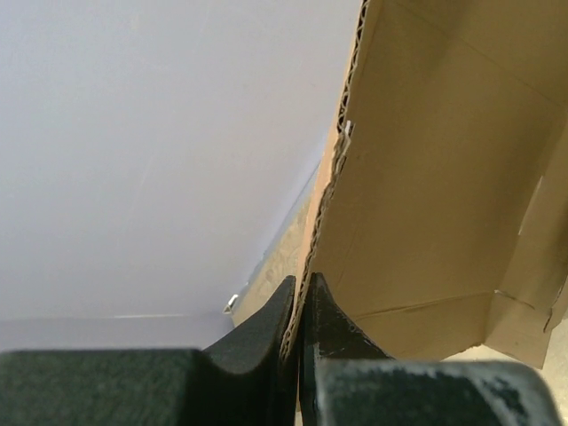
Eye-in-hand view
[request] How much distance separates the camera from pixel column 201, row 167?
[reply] 0.568 metres
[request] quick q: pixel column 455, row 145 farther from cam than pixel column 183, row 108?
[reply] No
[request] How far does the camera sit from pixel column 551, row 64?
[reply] 0.231 metres
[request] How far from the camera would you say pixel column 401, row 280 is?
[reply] 0.220 metres
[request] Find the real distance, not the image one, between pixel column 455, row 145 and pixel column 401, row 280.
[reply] 0.085 metres
